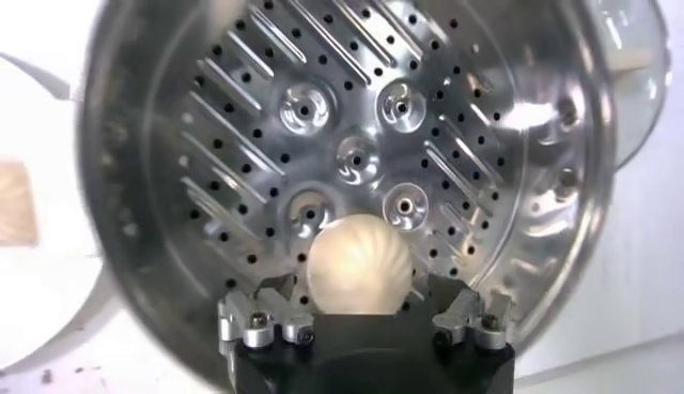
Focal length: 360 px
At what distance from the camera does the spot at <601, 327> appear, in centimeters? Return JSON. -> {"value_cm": 50.6}
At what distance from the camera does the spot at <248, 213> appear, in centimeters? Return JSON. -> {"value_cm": 24.5}
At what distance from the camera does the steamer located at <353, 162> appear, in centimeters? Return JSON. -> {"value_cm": 26.2}
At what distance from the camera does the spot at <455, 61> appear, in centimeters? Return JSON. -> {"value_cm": 26.7}
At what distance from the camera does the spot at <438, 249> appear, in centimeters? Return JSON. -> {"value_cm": 28.5}
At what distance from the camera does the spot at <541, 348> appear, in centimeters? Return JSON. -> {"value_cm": 48.6}
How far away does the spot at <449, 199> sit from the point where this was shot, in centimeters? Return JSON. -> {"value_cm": 28.2}
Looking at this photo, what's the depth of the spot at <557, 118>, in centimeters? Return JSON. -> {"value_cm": 25.4}
